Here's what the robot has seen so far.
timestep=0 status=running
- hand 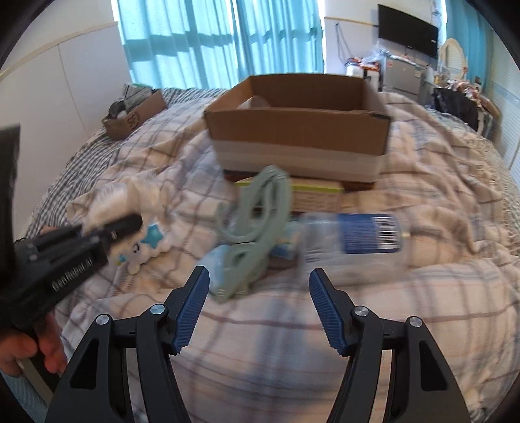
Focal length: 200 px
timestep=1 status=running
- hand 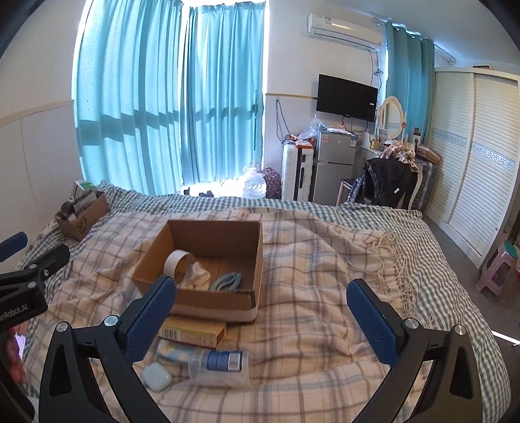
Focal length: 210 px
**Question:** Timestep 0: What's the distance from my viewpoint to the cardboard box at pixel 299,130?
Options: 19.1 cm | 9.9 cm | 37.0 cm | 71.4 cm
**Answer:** 19.1 cm

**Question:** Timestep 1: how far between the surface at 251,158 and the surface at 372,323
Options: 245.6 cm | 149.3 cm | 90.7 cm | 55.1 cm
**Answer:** 245.6 cm

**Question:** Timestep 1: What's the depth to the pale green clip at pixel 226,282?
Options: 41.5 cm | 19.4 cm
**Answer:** 41.5 cm

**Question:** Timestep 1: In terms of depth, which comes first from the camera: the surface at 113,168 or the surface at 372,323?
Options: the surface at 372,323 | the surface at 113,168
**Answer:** the surface at 372,323

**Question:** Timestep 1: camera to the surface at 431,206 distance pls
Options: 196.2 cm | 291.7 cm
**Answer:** 196.2 cm

